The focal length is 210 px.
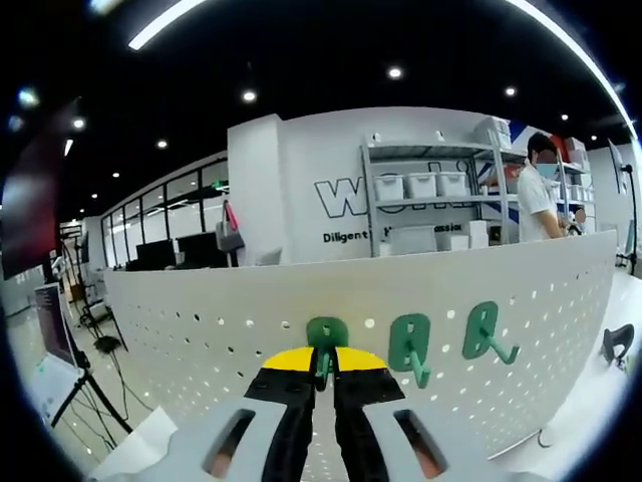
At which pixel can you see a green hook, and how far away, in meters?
(326, 336), 0.120 meters

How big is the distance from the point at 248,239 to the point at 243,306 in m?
2.45

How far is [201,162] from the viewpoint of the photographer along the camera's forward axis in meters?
3.14

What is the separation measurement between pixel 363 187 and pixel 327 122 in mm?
989

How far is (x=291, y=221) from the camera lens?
2.55m

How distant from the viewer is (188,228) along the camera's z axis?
10.966ft

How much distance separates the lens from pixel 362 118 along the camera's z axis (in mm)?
2299

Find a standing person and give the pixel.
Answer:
(537,202)

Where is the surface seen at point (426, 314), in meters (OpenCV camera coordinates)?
(0.060, 0.039, 0.109)

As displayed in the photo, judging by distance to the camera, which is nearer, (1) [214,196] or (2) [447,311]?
(2) [447,311]

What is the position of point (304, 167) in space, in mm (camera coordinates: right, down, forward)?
(-246, -1003, 2487)

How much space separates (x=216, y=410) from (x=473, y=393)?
0.19m

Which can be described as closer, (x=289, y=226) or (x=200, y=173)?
(x=289, y=226)

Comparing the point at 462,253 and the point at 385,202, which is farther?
the point at 385,202

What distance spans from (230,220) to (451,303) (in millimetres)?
2551

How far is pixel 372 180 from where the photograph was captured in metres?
1.82

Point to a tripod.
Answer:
[75,387]

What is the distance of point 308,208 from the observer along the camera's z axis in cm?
254.0

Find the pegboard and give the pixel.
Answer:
(201,321)

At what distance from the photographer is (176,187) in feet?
10.79

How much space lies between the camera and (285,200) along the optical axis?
240.3cm
